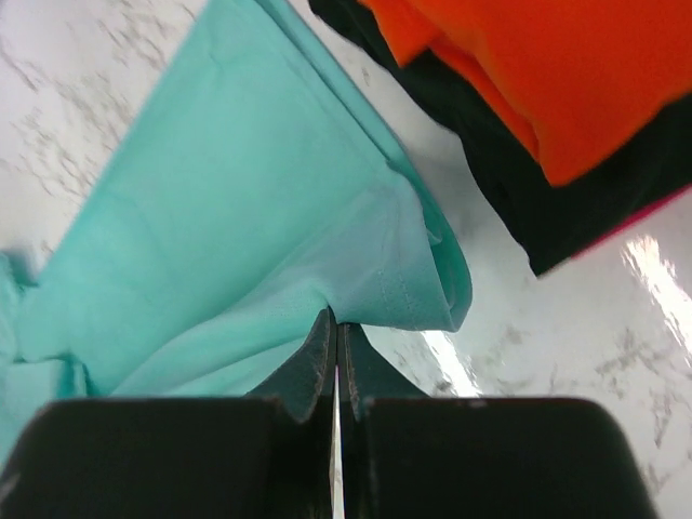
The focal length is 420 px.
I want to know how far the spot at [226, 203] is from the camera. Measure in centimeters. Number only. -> 29.3
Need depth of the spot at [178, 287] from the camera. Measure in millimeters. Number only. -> 326
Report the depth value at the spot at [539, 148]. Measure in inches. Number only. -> 5.4
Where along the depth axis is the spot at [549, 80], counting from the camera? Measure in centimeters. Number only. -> 12.8
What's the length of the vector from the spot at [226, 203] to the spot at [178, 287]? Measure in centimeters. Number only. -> 8.2
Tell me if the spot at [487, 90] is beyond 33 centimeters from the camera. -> no
